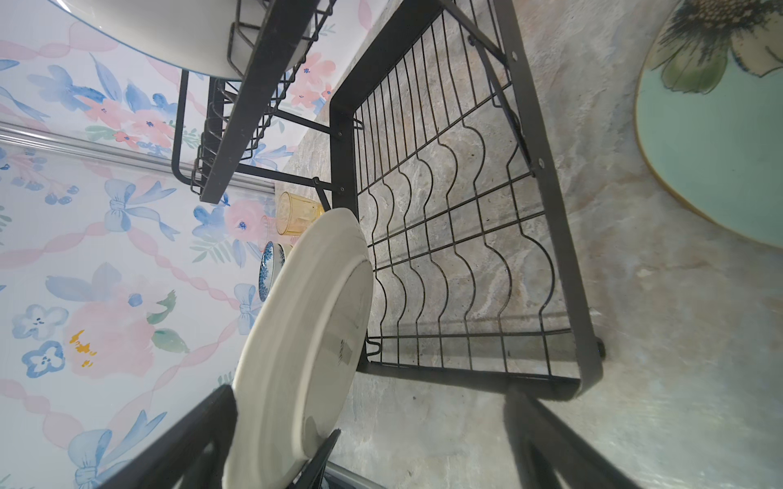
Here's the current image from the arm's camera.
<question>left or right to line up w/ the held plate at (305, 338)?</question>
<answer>Left.</answer>
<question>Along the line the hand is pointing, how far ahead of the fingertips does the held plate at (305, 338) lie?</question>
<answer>4.5 cm.</answer>
